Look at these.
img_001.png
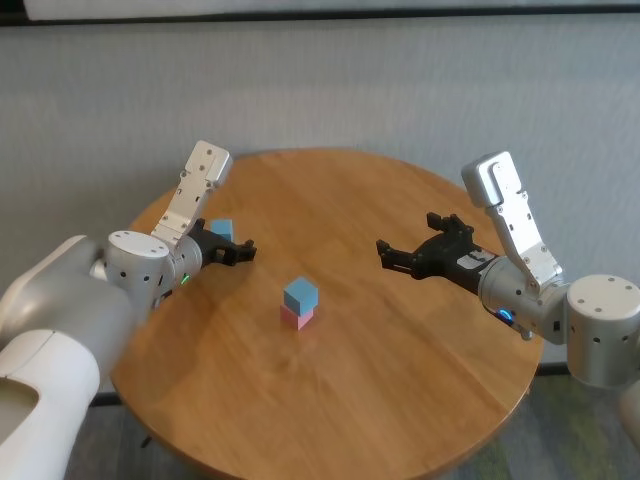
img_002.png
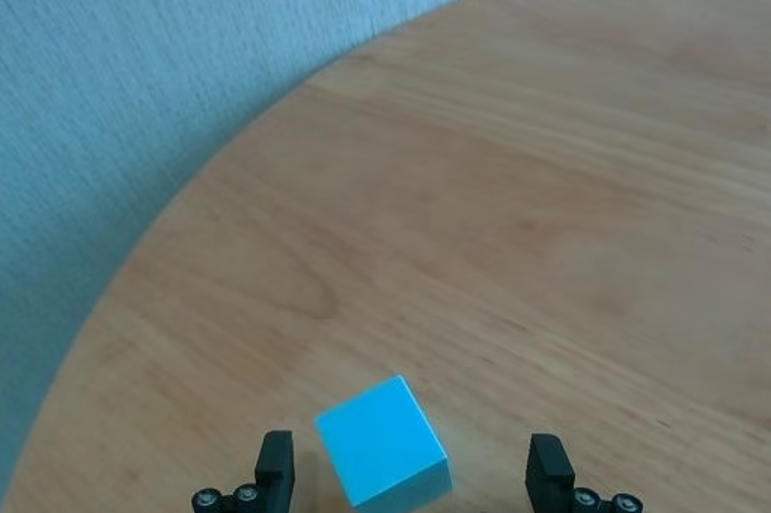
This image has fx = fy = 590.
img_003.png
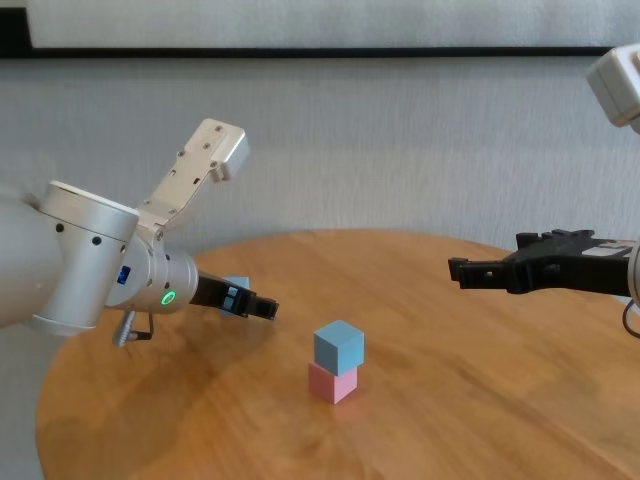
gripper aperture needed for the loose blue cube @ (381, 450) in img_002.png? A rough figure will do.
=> approximately 3 centimetres
